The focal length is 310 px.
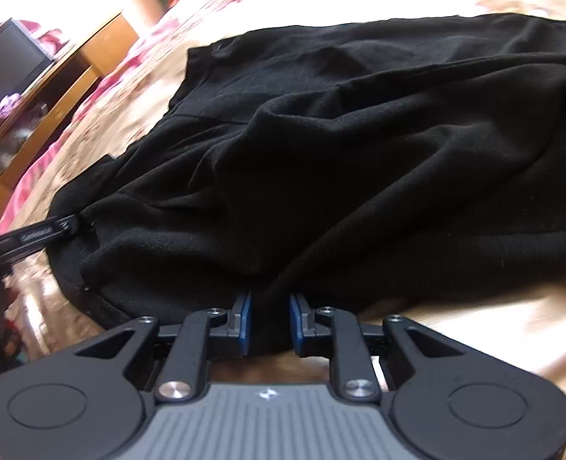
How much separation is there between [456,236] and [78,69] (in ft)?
5.05

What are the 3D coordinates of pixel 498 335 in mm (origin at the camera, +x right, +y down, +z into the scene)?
(107, 52, 122)

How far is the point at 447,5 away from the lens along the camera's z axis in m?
0.30

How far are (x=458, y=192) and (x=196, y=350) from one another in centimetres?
12.2

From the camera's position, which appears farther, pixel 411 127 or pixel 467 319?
pixel 411 127

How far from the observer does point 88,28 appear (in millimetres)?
1405

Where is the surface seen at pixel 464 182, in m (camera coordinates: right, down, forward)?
(0.082, -0.021, 0.124)

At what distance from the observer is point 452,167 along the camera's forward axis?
12.3 centimetres

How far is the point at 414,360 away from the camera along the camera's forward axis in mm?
64

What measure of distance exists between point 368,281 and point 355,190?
47mm

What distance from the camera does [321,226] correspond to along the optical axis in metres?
0.15

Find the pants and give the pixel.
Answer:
(355, 149)

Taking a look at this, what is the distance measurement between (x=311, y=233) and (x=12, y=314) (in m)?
0.42

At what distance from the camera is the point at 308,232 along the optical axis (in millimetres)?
155

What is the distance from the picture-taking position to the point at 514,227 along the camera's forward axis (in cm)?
11.5

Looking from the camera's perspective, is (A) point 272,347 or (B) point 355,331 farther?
(A) point 272,347

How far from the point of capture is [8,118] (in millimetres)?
838

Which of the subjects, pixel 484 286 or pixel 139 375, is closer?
pixel 139 375
